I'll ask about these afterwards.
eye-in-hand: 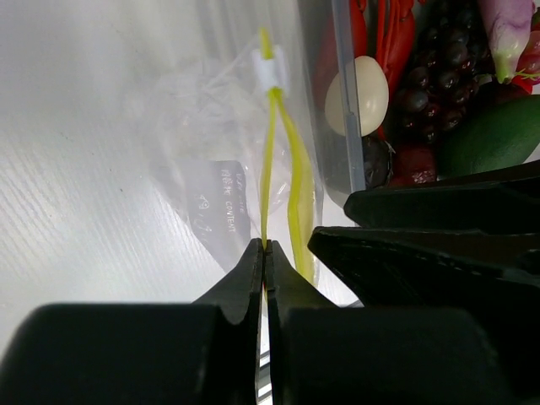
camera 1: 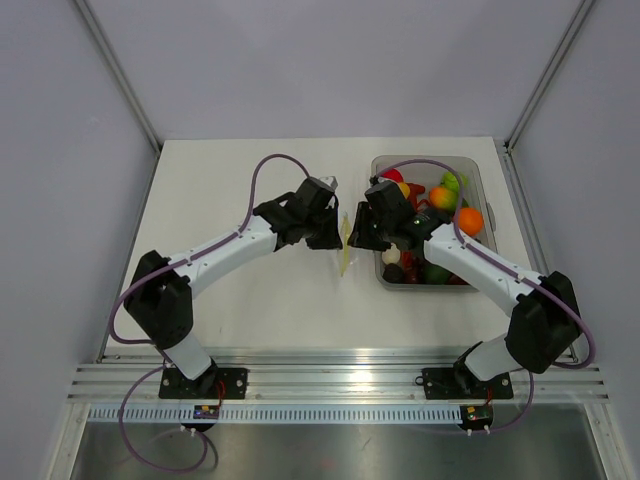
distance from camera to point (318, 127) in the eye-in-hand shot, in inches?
about 11.5 in
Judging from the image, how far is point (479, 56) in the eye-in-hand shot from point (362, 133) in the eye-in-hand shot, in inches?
about 5.2 in
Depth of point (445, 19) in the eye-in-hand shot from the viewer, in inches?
about 11.3 in
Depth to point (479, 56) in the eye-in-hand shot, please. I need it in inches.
about 11.0 in
